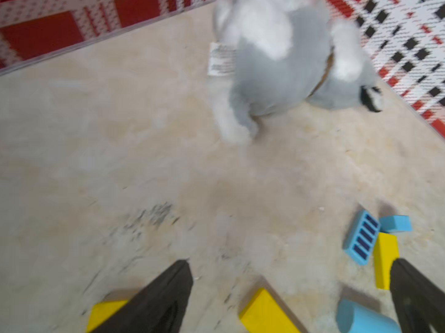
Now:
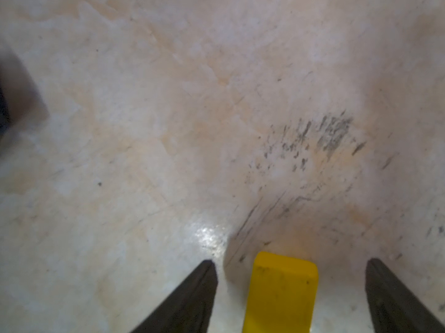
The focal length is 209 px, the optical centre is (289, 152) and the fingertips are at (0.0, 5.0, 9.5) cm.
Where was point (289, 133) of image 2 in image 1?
[130, 218]
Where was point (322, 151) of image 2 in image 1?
[152, 225]
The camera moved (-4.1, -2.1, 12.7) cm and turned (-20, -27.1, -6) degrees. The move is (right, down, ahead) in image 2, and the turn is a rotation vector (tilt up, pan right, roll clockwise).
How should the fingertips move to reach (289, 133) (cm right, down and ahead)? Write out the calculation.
Same point in image 1: (130, 218)
Lens distortion: small
Corrected for the turn = (130, 218) rotated by (20, 27.1, 6) degrees = (253, 128)
Parallax in x = 253 - 289 = -36 px
Pixels from centre = 253 - 289 = -36 px
Depth = (focal length · move right - pixels from centre · move ahead) / parallax = (209 · (-4.1) - (-36) · 12.7) / (-36) = (-856.9 - (-457.2)) / (-36) = -399.7 / (-36) = 11.1 cm
Right of the camera = (x - centre x) · depth / focal length = (289 - 289) · 11.1 / 209 = 0.0 cm
Down from the camera = (y - centre y) · depth / focal length = (133 - 152) · 11.1 / 209 = -1.0 cm
From the fingertips = (right, down, depth) - fingertips = (0.0, -1.0, 11.1) - (0.0, 5.0, 9.5) = (0.0, -6.0, 1.6) cm
Between the fingers? no
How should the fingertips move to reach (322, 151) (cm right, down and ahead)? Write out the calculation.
Same point in image 1: (152, 225)
Lens distortion: small
Corrected for the turn = (152, 225) rotated by (20, 27.1, 6) degrees = (268, 136)
Parallax in x = 268 - 322 = -54 px
Pixels from centre = 268 - 289 = -21 px
Depth = (focal length · move right - pixels from centre · move ahead) / parallax = (209 · (-4.1) - (-21) · 12.7) / (-54) = (-856.9 - (-266.7)) / (-54) = -590.2 / (-54) = 10.9 cm
Right of the camera = (x - centre x) · depth / focal length = (322 - 289) · 10.9 / 209 = 1.7 cm
Down from the camera = (y - centre y) · depth / focal length = (151 - 152) · 10.9 / 209 = -0.1 cm
From the fingertips = (right, down, depth) - fingertips = (1.7, -0.1, 10.9) - (0.0, 5.0, 9.5) = (1.7, -5.1, 1.4) cm
Between the fingers? no
